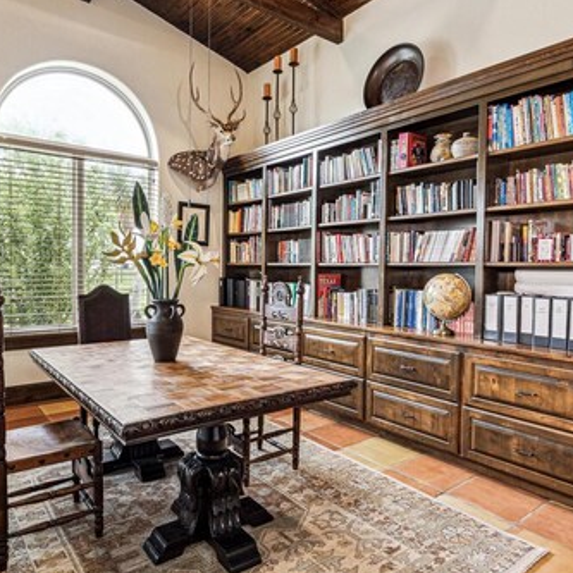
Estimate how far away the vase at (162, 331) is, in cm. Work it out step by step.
Edge pixels: (164, 299), (164, 362)
Real size ≈ 30.8 cm
Apparent size = 362 − 299 = 63 px
Focal length ≈ 470 px
Depth = focal length × real size / apparent size = 470 × 30.8 / 63 = 229.8 cm
